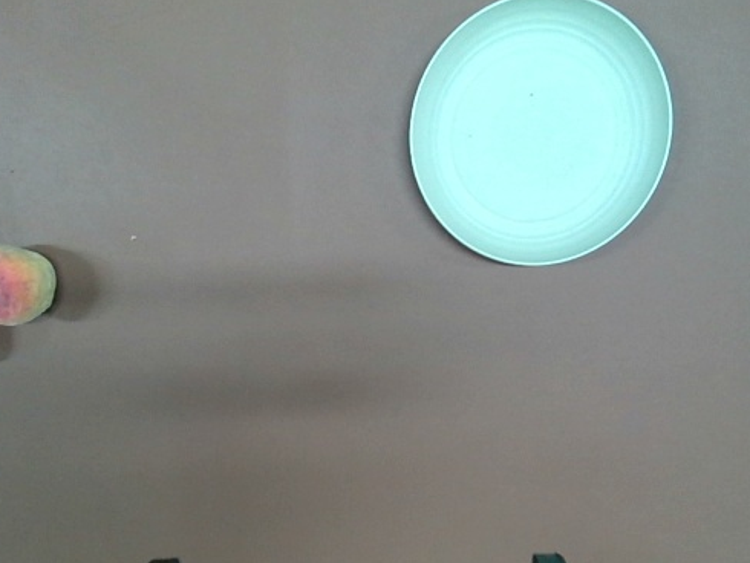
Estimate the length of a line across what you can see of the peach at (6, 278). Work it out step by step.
Actual span ≈ 7.2 cm
Edges: (6, 245), (6, 325)
Span in pixels = 325 − 245 = 80 px
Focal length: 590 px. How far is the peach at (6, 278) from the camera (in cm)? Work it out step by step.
Depth = focal length × actual span / span in pixels = 590 × 7.2 / 80 = 53.1 cm
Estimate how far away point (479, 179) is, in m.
0.542
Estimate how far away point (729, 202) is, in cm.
54.0
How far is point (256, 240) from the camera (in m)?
0.568
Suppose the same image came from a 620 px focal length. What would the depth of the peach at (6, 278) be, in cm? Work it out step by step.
Depth = focal length × actual span / span in pixels = 620 × 7.2 / 80 = 55.8 cm
